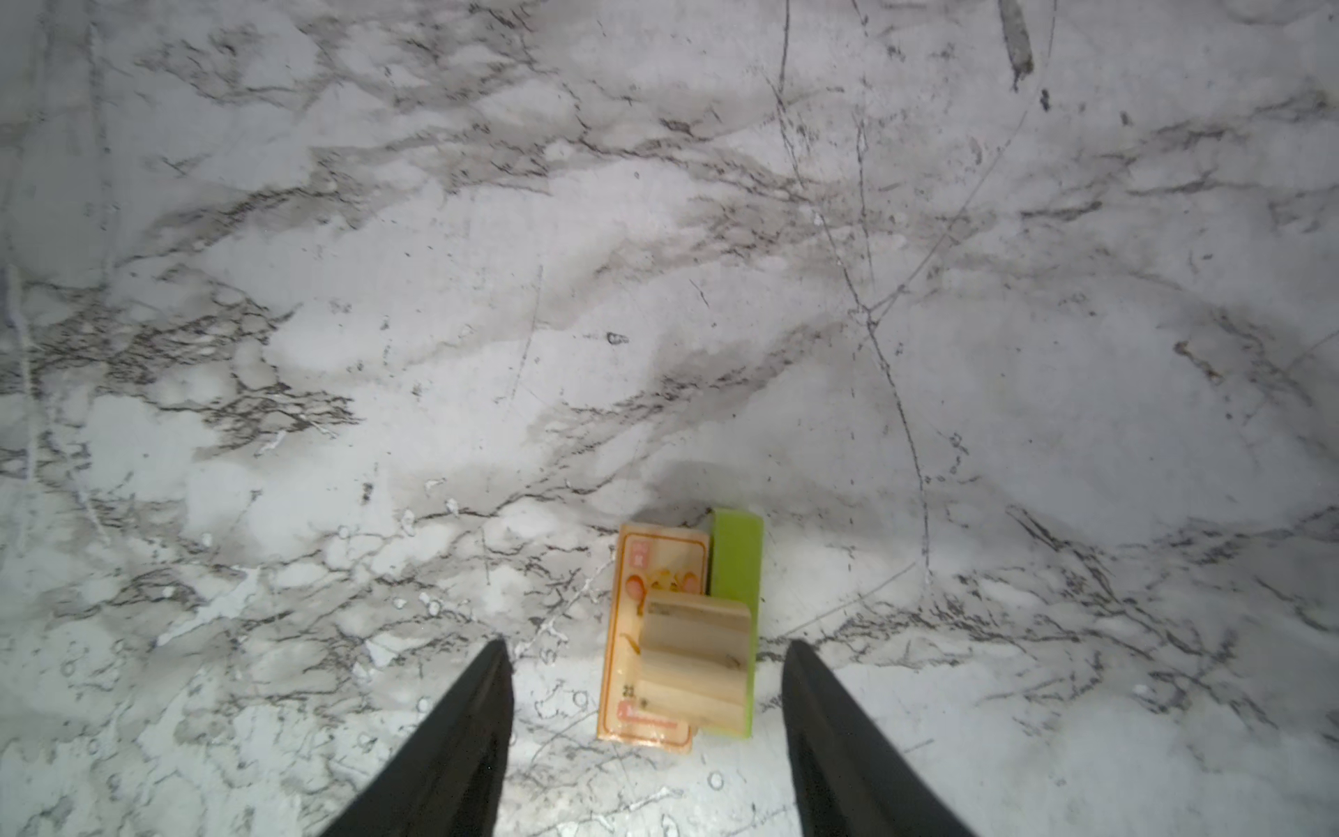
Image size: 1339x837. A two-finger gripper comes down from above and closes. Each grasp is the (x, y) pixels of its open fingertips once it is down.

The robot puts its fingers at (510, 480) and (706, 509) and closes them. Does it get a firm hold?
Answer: No

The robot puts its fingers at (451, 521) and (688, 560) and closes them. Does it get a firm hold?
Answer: No

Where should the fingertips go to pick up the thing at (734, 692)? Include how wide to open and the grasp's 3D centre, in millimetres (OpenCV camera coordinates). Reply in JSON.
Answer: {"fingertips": [[584, 598], [786, 627]], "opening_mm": 69, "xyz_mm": [11, 67, 159]}

